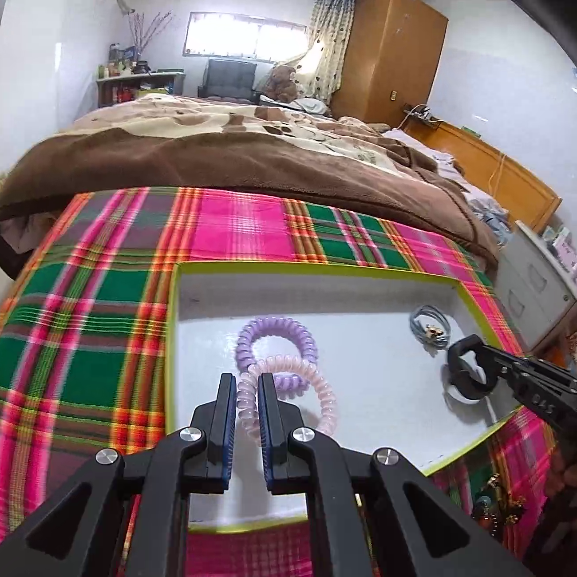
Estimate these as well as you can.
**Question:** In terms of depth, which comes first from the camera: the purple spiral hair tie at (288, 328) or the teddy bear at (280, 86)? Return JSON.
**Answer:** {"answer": "purple spiral hair tie"}

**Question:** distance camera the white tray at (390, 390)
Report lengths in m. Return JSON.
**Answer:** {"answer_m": 0.165}

